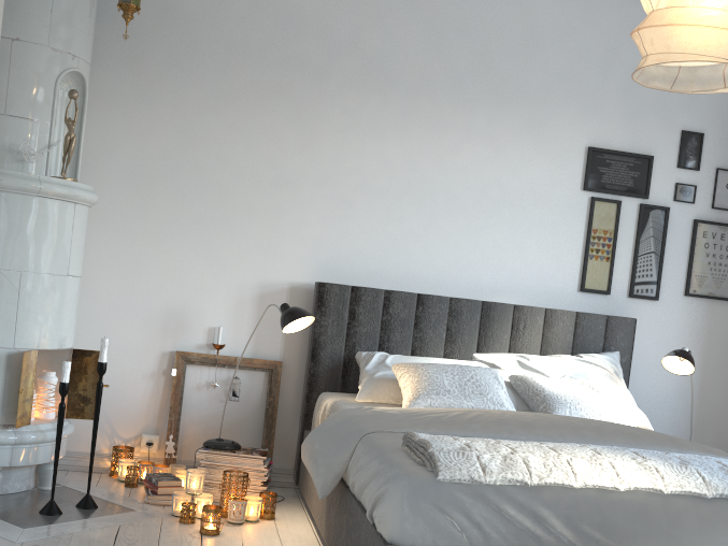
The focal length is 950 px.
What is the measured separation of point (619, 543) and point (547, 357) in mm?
2046

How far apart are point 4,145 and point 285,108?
1.44m

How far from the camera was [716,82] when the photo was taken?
90.8 inches

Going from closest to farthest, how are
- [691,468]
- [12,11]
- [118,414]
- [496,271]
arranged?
[691,468] → [12,11] → [118,414] → [496,271]

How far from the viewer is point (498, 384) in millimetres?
4188

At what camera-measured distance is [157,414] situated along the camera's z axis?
468 centimetres

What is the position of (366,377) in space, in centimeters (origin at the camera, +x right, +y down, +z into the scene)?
(1, 48, 437)

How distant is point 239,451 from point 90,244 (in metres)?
1.25

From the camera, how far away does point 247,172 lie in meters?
4.76

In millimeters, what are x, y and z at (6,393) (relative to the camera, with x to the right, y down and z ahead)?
(-1454, 493, 3850)

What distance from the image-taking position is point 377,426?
345 centimetres

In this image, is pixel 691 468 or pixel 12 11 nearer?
pixel 691 468

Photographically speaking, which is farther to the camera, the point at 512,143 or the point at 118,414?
the point at 512,143

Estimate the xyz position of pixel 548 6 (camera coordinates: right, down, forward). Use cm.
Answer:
(96, -138, 503)

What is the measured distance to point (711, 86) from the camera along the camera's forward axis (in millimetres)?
2317

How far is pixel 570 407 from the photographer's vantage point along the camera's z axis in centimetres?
415

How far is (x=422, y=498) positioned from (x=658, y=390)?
2.85 m

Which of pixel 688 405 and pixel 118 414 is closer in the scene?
pixel 118 414

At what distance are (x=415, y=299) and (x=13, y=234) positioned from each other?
192cm

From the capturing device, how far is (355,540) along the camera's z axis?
3121 millimetres

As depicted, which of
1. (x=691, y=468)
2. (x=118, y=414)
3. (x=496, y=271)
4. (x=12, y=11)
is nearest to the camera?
(x=691, y=468)

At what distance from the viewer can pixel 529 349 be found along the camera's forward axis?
4.84 metres

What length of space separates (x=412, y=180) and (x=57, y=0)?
1891mm
